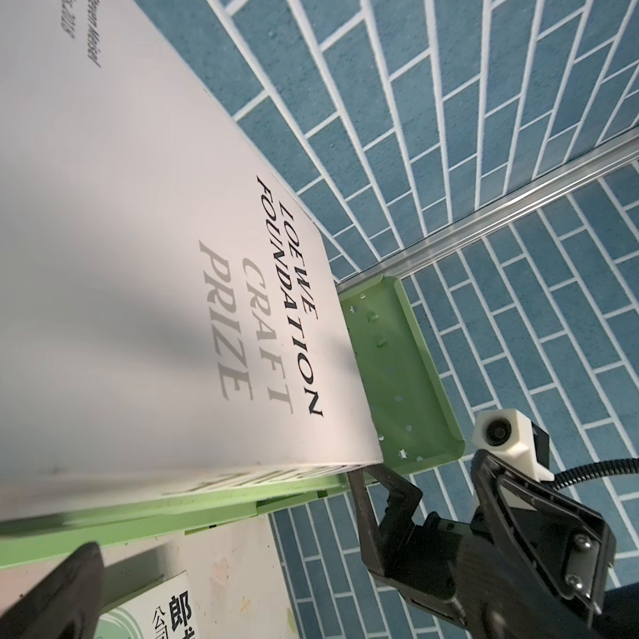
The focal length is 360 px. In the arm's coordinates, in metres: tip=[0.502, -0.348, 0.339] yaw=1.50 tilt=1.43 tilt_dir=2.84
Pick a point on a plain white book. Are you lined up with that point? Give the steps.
Plain white book: at (51, 344)
Spot straight below the gripper: (249, 564)
Error right in the image ≈ -0.069 m
Error up in the image ≈ 0.017 m
Image right, in the arm's axes = (cos(yaw), sin(yaw)) = (cos(1.50), sin(1.50)) = (0.071, 0.997)
Image up, in the arm's axes = (-sin(yaw), cos(yaw)) = (-0.997, 0.071)
Move = error right · image right + error up · image up = -0.069 · (0.071, 0.997) + 0.017 · (-0.997, 0.071) = (-0.022, -0.068) m
Goal = tip + move = (0.502, -0.348) + (-0.022, -0.068) = (0.480, -0.416) m
Distance to move = √((-0.022)² + (-0.068)²) = 0.071 m
Lined up (within 0.02 m)? 0.071 ≥ 0.02, so no
